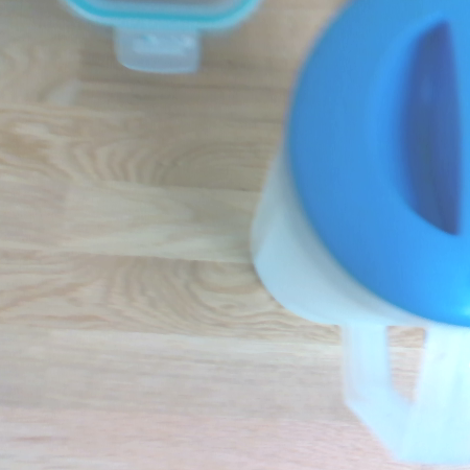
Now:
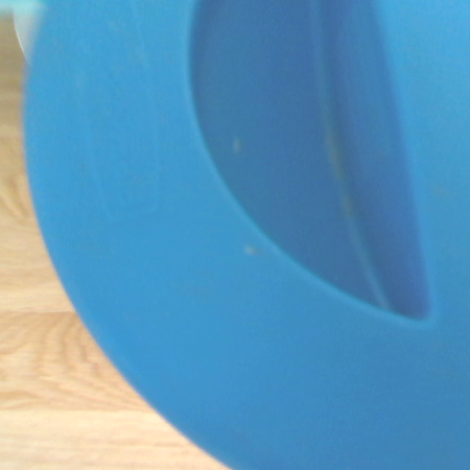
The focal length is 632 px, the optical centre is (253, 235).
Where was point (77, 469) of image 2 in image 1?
[134, 378]
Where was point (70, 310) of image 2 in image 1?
[134, 254]
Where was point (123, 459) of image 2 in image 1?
[170, 372]
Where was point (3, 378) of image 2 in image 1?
[78, 305]
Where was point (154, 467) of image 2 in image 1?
[193, 380]
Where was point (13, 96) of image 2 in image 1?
[94, 86]
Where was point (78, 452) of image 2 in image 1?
[135, 365]
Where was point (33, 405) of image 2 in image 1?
[101, 327]
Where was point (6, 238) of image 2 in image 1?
[85, 197]
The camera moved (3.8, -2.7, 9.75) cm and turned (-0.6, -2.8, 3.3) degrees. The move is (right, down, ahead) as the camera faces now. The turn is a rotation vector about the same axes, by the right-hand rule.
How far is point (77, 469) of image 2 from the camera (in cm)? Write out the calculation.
Same point in image 1: (134, 378)
Lens distortion: small
Corrected for the turn = (134, 378) rotated by (0.6, 2.8, -3.3) degrees = (174, 376)
Disparity in x = 174 - 77 = 97 px
Pixels from centre = 174 - 253 = -79 px
Depth = (focal length * move right - pixels from centre * move ahead) / disparity = (632 * 3.8 - (-79) * 9.75) / 97 = (2401.6 - (-770.25)) / 97 = 3171.85 / 97 = 32.7 cm
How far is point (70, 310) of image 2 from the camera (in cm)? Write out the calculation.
Same point in image 1: (134, 254)
Lens distortion: small
Corrected for the turn = (134, 254) rotated by (0.6, 2.8, -3.3) degrees = (167, 253)
Disparity in x = 167 - 70 = 97 px
Pixels from centre = 167 - 253 = -86 px
Depth = (focal length * move right - pixels from centre * move ahead) / disparity = (632 * 3.8 - (-86) * 9.75) / 97 = (2401.6 - (-838.5)) / 97 = 3240.1 / 97 = 33.4 cm
